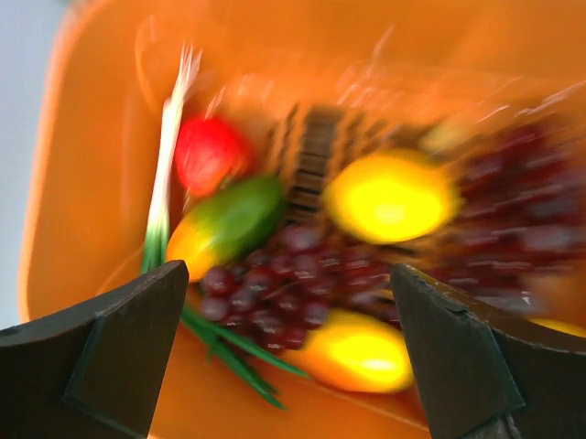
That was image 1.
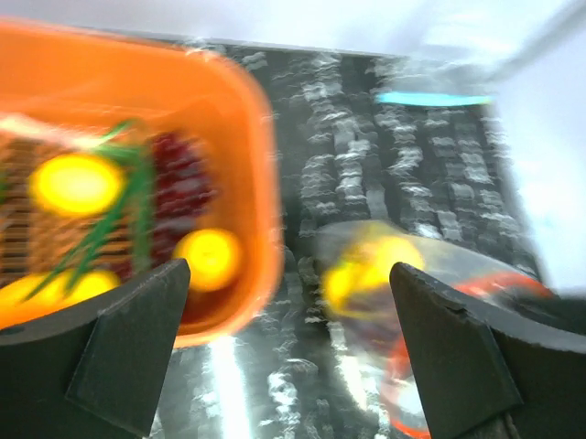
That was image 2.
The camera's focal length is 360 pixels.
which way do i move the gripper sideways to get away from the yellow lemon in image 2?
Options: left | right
right
